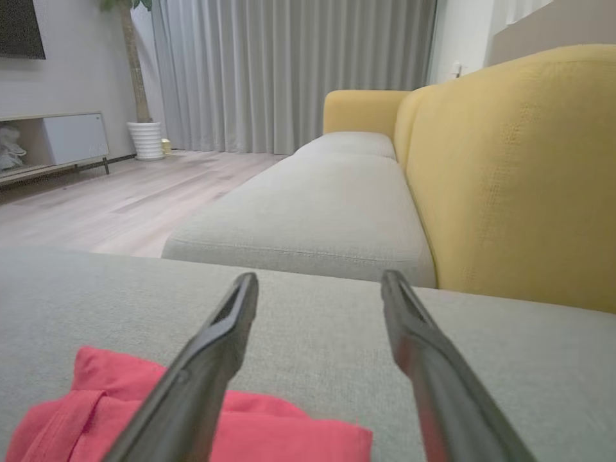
Straight-line distance, the surface at <287, 28> to the surface at <393, 36>? Roughly is fine.
Answer:
1.1 m
Is the gap between the camera and the surface at <290, 251> smaller than 1 m? Return a boolean.
Answer:
true
How far is the surface at <287, 28> from me, looking through this camera? Roughly is fine.
Answer:
3.4 m
From where the camera sits, does the surface at <363, 319> lie nearer than the surface at <200, 227>? Return a boolean.
Answer:
true
the depth at the surface at <393, 36>? Roughly is fine.
Answer:
3.2 m
Figure out whether the surface at <181, 187> or the surface at <413, 79> is nearer the camera.
Answer:
the surface at <181, 187>
